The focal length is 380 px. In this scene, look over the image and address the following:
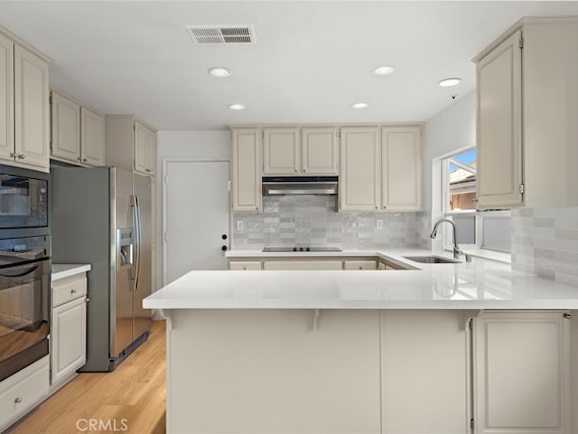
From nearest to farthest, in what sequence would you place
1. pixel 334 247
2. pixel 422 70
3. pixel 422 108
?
1. pixel 422 70
2. pixel 422 108
3. pixel 334 247

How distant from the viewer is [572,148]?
79.4 inches

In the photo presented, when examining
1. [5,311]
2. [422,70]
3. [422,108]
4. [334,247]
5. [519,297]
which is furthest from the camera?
[334,247]

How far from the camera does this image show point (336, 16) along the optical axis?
6.56 feet

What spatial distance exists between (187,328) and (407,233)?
3411 millimetres

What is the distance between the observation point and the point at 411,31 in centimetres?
216

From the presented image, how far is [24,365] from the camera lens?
87.6 inches

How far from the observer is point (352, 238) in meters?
4.64

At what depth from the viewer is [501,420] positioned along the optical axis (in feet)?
6.12

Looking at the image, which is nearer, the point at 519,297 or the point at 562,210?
the point at 519,297

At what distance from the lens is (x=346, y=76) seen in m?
2.83

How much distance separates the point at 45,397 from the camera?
2539 mm

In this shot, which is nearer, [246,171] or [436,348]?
[436,348]

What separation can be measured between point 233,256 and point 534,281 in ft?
9.03

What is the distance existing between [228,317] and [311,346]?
17.2 inches

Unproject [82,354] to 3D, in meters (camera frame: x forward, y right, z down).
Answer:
(2.98, -1.65, 1.10)

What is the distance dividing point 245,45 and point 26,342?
222cm

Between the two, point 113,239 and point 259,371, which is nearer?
point 259,371

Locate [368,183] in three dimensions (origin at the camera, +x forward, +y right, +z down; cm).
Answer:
(435, 90, -38)

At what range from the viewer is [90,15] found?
6.35ft

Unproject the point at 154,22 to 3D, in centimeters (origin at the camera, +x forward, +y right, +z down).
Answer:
(202, -72, -105)

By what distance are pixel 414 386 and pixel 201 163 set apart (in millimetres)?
3553

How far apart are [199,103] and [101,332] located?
2.17 metres
